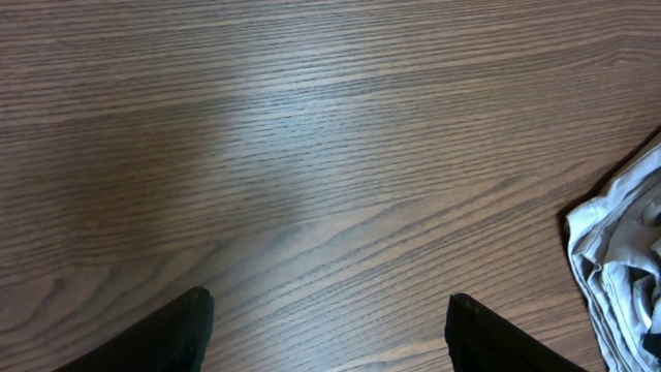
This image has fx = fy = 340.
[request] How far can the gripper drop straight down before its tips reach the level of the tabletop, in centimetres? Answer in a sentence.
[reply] The drop is 14.1 centimeters.
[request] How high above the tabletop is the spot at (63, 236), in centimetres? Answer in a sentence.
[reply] It's 0.0 centimeters up.
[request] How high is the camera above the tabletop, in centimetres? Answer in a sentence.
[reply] The camera is at 22.6 centimeters.
